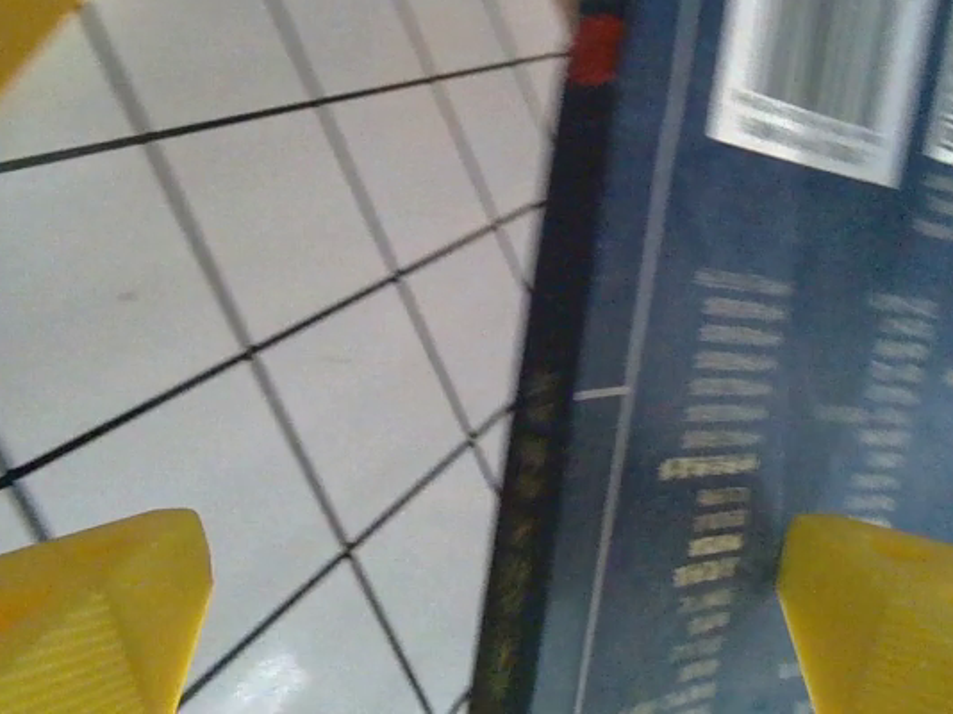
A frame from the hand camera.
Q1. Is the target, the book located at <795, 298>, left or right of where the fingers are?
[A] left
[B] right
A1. [B] right

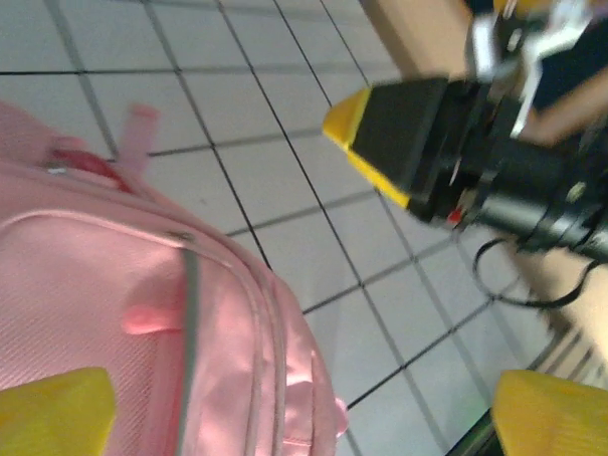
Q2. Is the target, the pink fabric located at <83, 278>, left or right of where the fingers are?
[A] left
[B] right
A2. [A] left

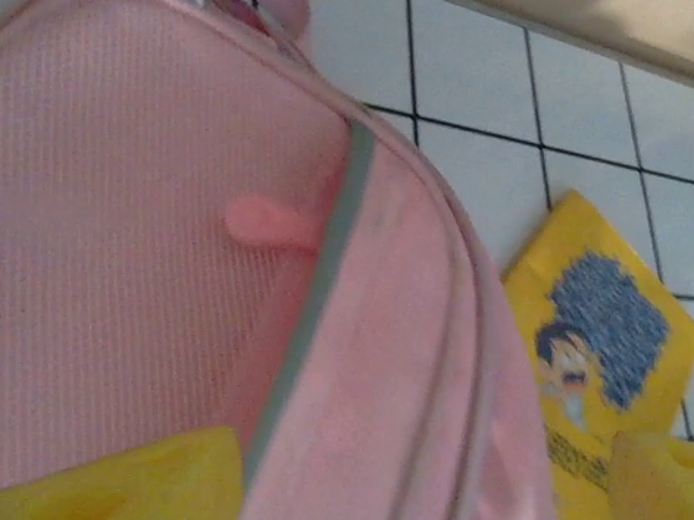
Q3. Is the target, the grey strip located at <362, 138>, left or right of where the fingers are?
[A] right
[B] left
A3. [B] left

